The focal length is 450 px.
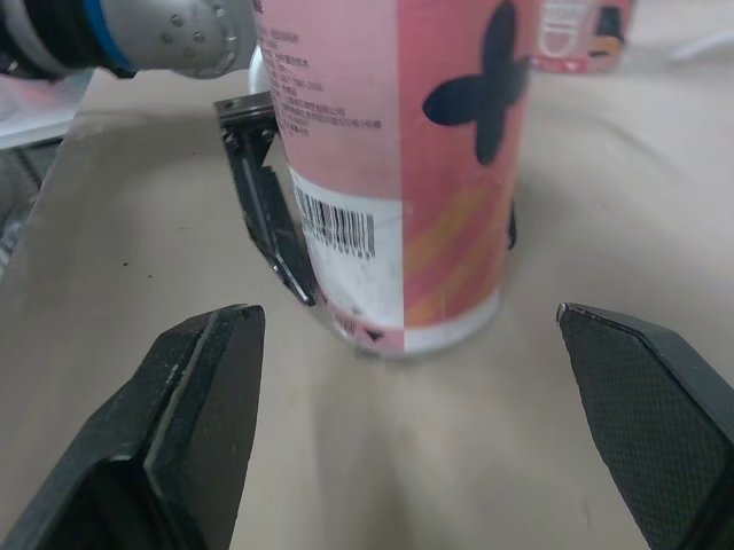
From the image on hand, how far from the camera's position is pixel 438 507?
0.340 feet

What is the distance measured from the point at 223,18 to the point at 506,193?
0.184 meters

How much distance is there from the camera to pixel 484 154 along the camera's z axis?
0.330ft

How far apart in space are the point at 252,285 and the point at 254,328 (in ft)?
0.231

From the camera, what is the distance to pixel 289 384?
132 mm

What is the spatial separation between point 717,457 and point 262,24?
0.357 ft

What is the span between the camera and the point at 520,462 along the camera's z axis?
109 mm

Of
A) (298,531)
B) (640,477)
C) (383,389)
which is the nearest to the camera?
(640,477)

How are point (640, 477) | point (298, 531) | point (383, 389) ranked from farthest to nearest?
point (383, 389), point (298, 531), point (640, 477)

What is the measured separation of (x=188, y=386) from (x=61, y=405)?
9.7 cm

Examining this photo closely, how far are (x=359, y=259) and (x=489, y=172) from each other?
0.038m

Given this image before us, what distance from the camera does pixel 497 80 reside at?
91 mm

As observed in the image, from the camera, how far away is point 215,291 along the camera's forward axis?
0.529ft

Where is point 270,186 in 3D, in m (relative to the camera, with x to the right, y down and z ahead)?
(-0.036, -0.032, 0.163)

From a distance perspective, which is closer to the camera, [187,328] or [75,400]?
[187,328]

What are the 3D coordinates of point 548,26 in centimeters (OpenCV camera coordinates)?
(10.9, -15.2, 27.2)

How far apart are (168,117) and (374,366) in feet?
0.769

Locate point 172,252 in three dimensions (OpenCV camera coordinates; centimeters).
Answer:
(-8.0, -0.9, 18.1)

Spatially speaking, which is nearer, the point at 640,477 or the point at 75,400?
the point at 640,477

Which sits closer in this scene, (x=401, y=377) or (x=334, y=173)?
(x=334, y=173)

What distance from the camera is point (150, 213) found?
0.203 metres

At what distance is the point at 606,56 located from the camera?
0.274 meters

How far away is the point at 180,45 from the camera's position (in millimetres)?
230
